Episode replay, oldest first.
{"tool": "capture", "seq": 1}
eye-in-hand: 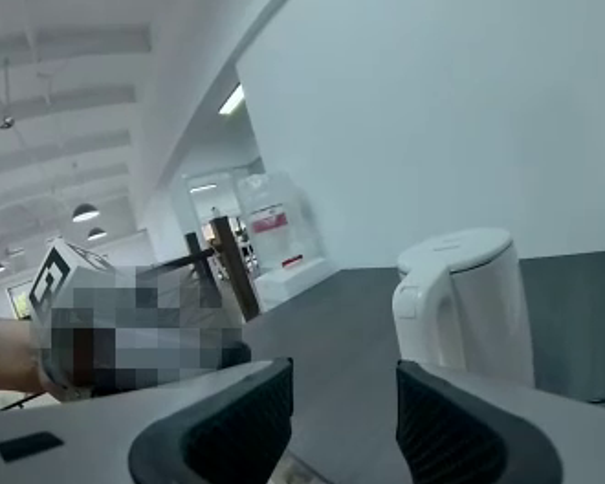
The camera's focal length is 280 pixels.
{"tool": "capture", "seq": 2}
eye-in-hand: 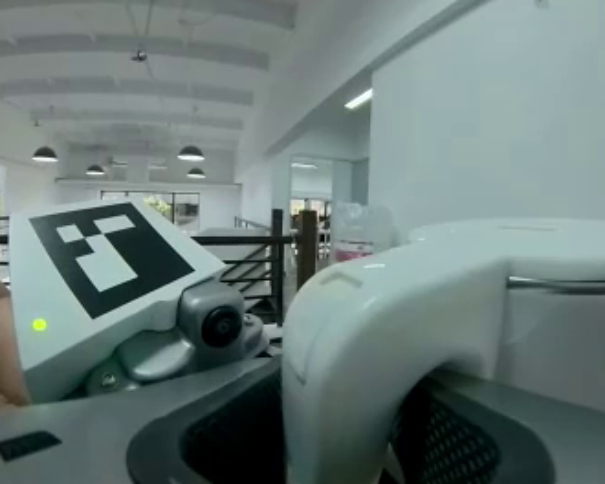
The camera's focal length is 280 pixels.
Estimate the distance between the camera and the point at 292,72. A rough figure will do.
Its depth is about 106 inches.
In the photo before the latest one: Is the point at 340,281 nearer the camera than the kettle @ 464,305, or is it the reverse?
the kettle @ 464,305
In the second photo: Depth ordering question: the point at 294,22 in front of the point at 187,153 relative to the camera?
Yes
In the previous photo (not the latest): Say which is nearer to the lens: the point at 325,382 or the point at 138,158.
The point at 325,382 is nearer.
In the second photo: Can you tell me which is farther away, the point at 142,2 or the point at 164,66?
The more distant is the point at 164,66.
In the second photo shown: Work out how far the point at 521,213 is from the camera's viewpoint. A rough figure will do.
Its depth is about 27 inches.
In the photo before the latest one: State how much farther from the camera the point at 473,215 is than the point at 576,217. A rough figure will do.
by 9 inches
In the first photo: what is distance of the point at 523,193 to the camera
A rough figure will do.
Its depth is about 25 inches.
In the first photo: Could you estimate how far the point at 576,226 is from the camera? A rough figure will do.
Approximately 22 inches.
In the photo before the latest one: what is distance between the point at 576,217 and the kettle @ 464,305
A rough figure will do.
Best guess: 27 inches.
